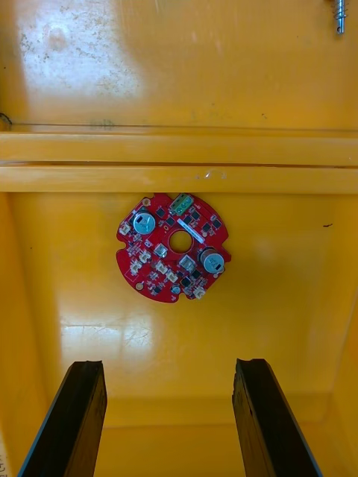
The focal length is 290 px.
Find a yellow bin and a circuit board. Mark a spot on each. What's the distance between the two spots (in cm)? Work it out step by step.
Yellow bin: pixel (268, 120), depth: about 21.8 cm
Circuit board: pixel (148, 261), depth: about 23.8 cm
Offset in the image plane: about 14.1 cm
Depth offset = 23.8 - 21.8 = 2.0 cm
Straight-line distance = sqrt(offset in the image plane^2 + depth offset^2) = sqrt(14.1^2 + 2.0^2) = 14.2 cm
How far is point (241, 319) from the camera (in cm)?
27.5
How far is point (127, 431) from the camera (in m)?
0.315
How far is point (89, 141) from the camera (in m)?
0.159
